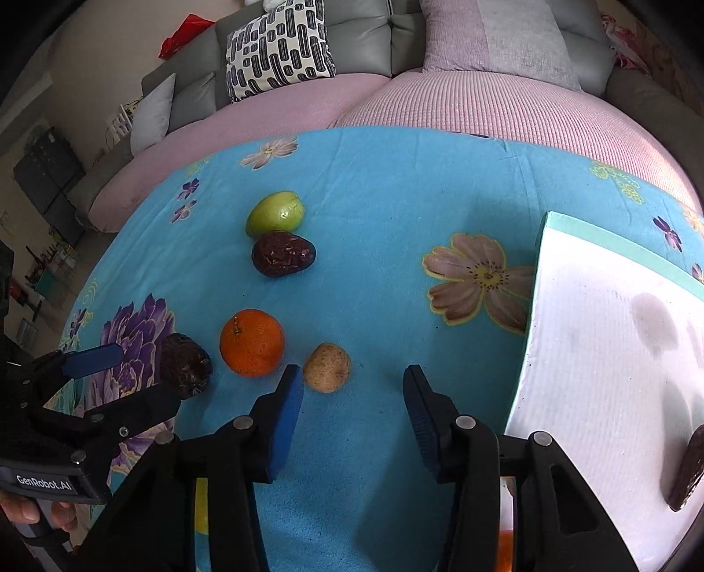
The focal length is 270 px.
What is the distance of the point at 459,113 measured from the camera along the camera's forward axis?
28.7cm

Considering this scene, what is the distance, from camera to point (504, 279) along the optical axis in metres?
0.146

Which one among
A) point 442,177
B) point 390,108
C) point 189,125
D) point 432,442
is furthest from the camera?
point 189,125

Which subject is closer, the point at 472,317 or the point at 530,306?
the point at 530,306

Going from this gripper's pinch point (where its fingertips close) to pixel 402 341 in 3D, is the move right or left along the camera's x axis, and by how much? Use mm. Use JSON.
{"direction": "right", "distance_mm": 27}

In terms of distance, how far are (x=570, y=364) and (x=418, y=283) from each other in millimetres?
103

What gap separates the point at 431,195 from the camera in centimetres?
19.7

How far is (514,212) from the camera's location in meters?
0.170

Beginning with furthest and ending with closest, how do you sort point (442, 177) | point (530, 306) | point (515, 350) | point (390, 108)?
point (390, 108) > point (442, 177) > point (515, 350) > point (530, 306)

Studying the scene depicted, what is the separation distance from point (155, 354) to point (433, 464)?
0.697 feet

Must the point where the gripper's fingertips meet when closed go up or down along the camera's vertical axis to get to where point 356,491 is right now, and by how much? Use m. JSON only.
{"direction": "down", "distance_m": 0.052}

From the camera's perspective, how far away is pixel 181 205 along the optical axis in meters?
0.302

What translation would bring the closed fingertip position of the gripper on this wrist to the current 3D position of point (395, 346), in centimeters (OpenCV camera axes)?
(2.3, -1.3, 1.2)

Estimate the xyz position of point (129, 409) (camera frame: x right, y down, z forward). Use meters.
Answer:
(-0.098, 0.047, 0.083)

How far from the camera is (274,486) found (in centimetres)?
11.2

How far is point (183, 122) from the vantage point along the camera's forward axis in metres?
0.902

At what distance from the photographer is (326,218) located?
20.9 centimetres

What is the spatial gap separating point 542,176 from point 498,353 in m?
0.183

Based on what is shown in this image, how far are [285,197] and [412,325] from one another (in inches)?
5.41

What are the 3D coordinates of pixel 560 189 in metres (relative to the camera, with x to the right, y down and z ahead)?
(0.186, -0.100, 0.169)

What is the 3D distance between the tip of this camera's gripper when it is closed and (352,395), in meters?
0.011

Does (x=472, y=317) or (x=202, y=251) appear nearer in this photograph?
(x=472, y=317)

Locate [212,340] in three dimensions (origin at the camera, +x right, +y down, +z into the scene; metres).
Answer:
(-0.097, 0.026, 0.171)

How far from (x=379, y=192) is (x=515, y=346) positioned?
0.520 feet

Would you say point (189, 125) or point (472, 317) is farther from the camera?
point (189, 125)

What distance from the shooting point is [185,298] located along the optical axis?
20.1 cm

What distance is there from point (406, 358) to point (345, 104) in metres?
0.563
